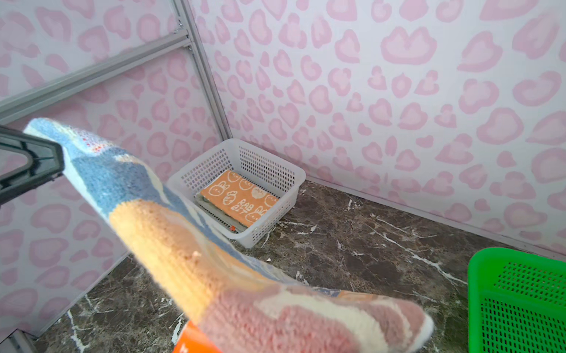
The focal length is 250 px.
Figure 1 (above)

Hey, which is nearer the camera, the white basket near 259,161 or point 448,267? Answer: point 448,267
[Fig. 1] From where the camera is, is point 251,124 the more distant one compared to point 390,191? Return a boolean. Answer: true
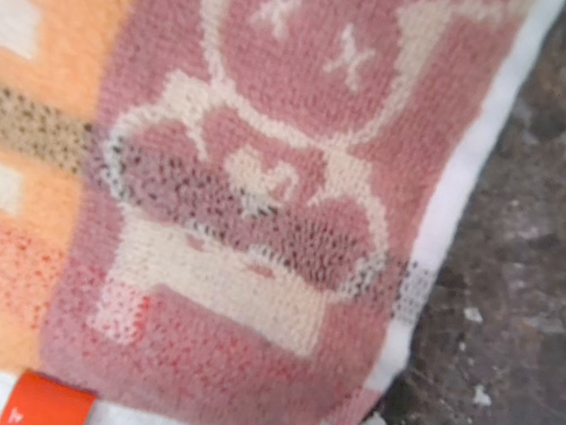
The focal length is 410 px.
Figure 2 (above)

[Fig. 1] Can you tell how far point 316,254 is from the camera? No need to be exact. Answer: 61 centimeters
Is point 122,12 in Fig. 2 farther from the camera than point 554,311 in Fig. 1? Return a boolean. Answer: false
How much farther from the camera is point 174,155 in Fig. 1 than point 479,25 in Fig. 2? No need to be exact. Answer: 77 centimeters
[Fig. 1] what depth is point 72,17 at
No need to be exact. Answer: 58 centimeters
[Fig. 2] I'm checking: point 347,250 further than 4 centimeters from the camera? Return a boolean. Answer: true
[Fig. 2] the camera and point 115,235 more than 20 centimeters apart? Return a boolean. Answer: false
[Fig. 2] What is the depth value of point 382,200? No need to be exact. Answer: 8 centimeters
